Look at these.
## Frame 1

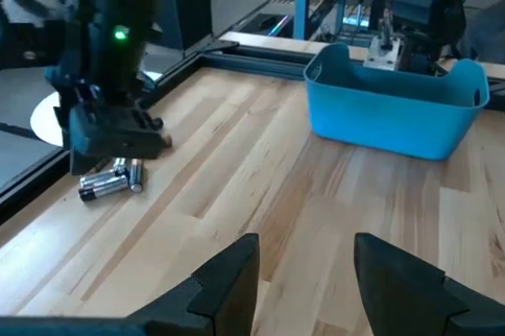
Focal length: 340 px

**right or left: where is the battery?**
left

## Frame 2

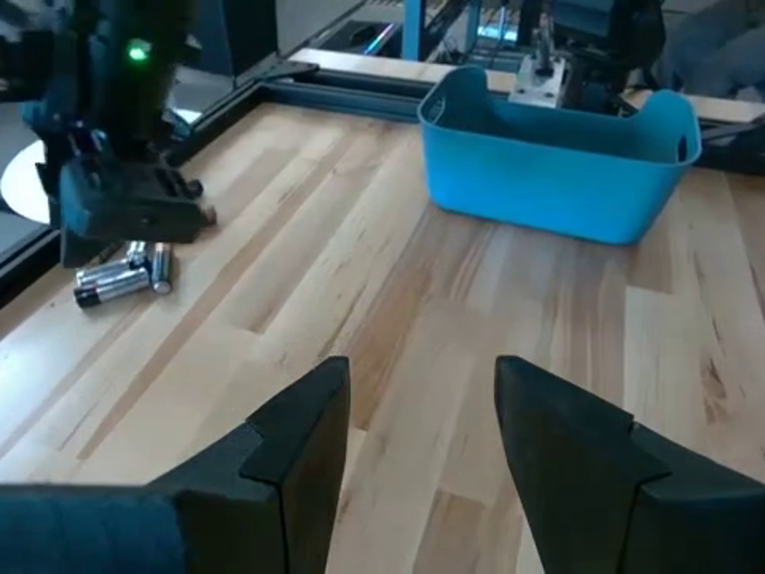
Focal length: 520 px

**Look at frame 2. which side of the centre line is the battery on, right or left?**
left

